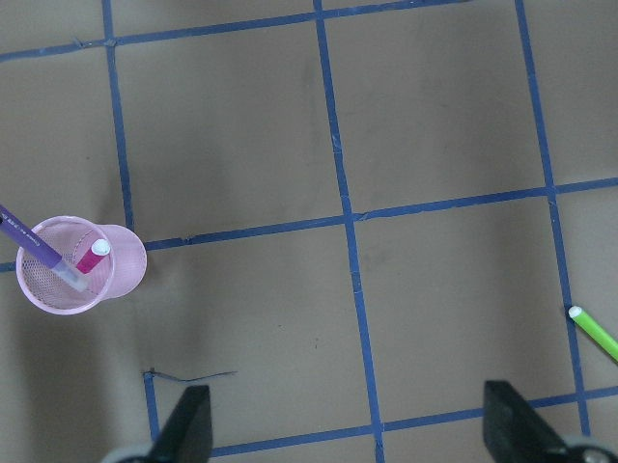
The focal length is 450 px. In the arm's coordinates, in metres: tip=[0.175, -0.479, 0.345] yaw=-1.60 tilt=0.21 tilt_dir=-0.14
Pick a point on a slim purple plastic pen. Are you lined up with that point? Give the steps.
Slim purple plastic pen: pixel (29, 241)
Where the gripper would land: (316, 312)
Offset right in the picture: about -0.226 m
Offset up in the picture: about 0.072 m
Picture right, in the arm's axes = (cos(yaw), sin(yaw)) = (cos(-1.60), sin(-1.60)) = (-0.029, -1.000)
Picture up, in the arm's axes = (-sin(yaw), cos(yaw)) = (1.000, -0.029)
Move = offset right * picture right + offset up * picture up = -0.226 * (-0.029, -1.000) + 0.072 * (1.000, -0.029) = (0.079, 0.224) m
New position = tip + move = (0.175, -0.479) + (0.079, 0.224) = (0.254, -0.255) m
Length of the move = sqrt(0.079^2 + 0.224^2) = 0.238 m
Lined up (within 0.02 m)? 0.238 >= 0.02, so no
